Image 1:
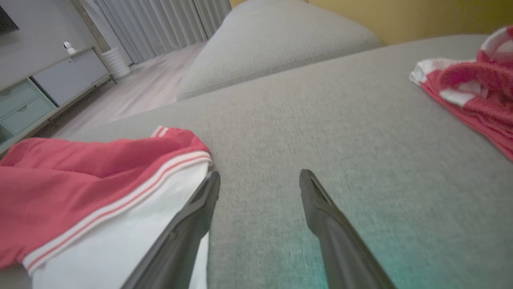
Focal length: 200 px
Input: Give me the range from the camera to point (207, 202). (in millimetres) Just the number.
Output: 87
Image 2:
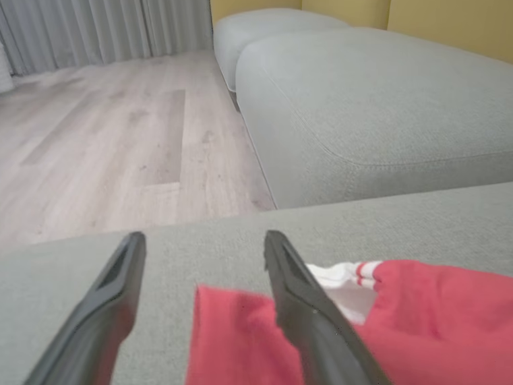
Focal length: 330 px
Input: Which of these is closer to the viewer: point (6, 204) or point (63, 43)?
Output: point (6, 204)
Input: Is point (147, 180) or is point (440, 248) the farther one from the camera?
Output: point (147, 180)
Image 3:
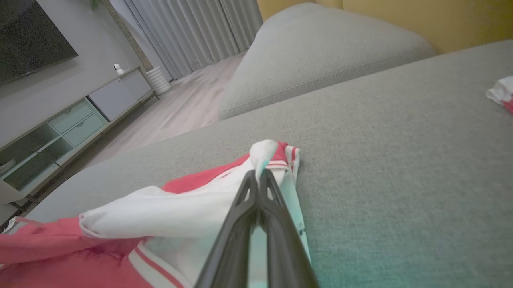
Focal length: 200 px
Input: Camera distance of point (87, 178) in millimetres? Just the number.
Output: 410
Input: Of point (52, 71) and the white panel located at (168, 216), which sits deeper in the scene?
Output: point (52, 71)
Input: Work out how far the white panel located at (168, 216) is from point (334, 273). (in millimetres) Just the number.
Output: 105
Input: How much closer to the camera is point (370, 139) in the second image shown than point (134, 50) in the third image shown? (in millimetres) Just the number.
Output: 2254
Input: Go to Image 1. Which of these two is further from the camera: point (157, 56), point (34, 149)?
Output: point (157, 56)
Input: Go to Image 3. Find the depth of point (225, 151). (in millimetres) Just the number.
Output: 256
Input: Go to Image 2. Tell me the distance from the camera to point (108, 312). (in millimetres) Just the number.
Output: 70
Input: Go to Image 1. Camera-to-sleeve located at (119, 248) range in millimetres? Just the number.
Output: 132
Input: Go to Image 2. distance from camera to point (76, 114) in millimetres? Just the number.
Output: 1840
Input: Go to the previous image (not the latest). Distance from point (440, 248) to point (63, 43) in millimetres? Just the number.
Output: 3653
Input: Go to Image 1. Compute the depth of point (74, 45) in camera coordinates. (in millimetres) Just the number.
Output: 2389
